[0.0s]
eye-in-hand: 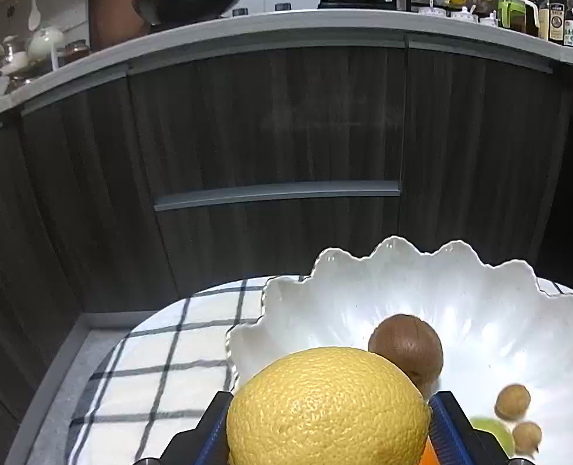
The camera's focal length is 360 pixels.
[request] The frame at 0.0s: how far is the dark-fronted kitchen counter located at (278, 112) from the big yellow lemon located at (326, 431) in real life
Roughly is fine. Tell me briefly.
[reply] They're about 74 centimetres apart.
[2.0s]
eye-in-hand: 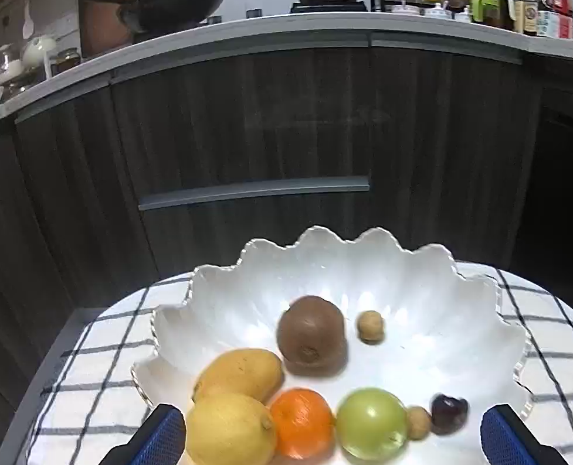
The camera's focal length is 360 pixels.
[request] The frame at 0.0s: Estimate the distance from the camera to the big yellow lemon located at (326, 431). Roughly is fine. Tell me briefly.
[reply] Roughly 7 centimetres from the viewpoint.
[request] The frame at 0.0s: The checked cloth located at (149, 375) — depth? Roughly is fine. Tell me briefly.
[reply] Looks like 29 centimetres.
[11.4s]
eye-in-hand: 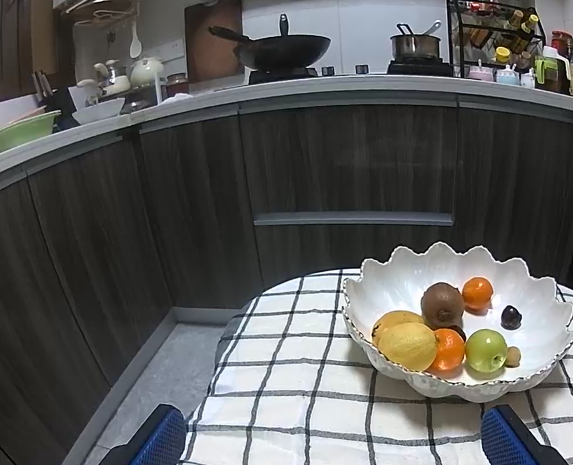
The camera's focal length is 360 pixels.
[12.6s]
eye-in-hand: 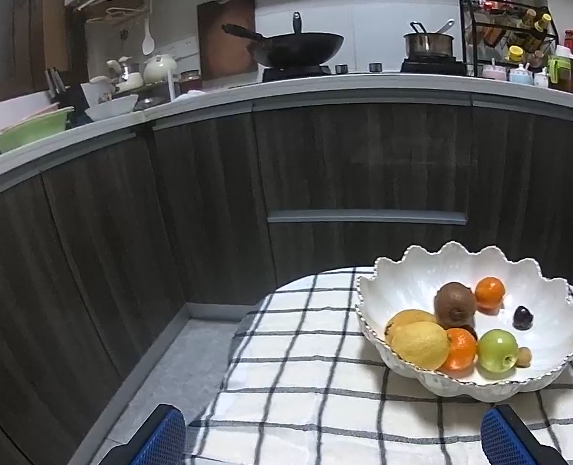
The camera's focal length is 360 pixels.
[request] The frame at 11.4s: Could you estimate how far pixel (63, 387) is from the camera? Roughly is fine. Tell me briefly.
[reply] Around 74 centimetres.
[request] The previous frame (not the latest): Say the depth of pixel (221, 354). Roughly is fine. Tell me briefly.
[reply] 43 centimetres, roughly.
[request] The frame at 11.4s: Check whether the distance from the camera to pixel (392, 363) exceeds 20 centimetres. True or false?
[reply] true
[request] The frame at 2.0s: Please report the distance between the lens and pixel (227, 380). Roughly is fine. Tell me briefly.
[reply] Somewhere near 24 centimetres.
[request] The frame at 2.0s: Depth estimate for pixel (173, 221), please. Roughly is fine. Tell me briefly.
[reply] Roughly 91 centimetres from the viewpoint.
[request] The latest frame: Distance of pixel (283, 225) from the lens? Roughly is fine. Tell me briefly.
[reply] It's 110 centimetres away.
